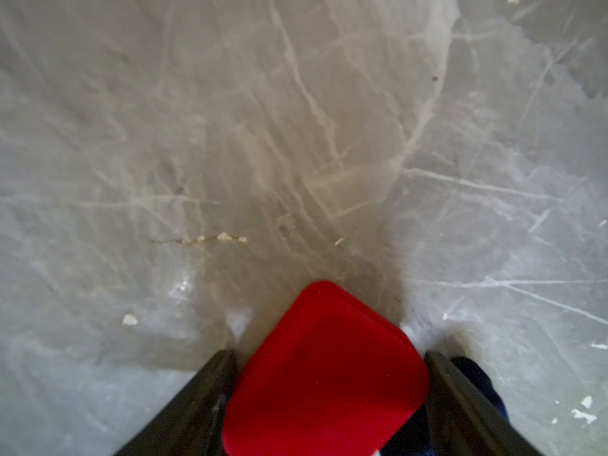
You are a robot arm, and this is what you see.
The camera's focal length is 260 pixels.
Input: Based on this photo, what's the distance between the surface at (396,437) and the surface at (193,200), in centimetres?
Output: 11.1 cm
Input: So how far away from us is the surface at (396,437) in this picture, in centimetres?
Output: 9.9 cm
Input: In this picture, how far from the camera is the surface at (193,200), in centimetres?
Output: 8.2 cm
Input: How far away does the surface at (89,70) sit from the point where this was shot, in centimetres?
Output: 7.0 cm
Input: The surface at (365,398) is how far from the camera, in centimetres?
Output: 8.4 cm
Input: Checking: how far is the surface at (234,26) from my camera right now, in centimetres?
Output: 6.9 cm
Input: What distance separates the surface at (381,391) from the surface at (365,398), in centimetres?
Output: 0.6 cm
